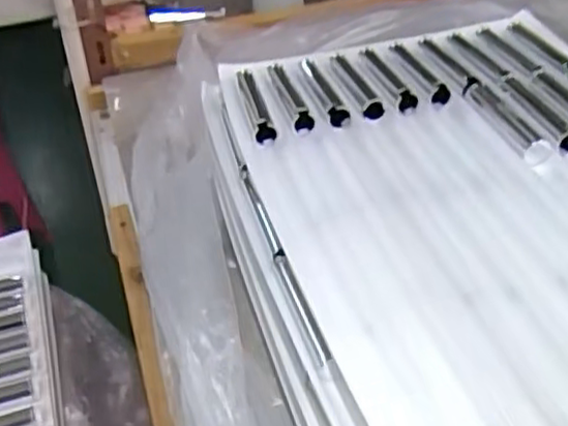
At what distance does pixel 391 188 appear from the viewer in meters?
0.519

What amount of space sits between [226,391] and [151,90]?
0.442 meters

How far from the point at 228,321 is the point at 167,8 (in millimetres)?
585

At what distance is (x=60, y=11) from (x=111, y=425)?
0.457 m

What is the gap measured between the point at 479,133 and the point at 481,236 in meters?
0.128

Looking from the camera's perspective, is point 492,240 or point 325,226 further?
point 325,226

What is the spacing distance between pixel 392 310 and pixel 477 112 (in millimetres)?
222

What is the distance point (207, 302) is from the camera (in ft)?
1.564

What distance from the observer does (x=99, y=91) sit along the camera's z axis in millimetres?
811

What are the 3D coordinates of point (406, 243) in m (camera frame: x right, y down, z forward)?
(0.080, 0.020, 0.474)

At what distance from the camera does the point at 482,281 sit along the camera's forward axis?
0.437 metres

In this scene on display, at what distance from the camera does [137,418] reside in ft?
2.576

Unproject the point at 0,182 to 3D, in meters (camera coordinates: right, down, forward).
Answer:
(-0.616, -0.066, 1.539)

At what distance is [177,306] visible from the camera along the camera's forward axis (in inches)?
19.18

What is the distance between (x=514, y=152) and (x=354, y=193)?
0.123 metres

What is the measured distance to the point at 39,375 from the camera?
65.9cm

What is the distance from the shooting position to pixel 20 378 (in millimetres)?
648

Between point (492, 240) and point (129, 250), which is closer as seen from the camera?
point (492, 240)

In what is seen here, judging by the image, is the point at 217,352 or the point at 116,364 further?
the point at 116,364

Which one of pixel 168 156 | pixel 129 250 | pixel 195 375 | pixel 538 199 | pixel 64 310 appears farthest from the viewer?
pixel 64 310

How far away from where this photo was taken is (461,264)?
0.450 meters

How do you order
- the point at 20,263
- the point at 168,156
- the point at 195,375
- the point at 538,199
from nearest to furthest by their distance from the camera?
the point at 195,375, the point at 538,199, the point at 168,156, the point at 20,263

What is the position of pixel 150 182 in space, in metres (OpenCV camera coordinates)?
(-0.121, -0.028, 0.645)
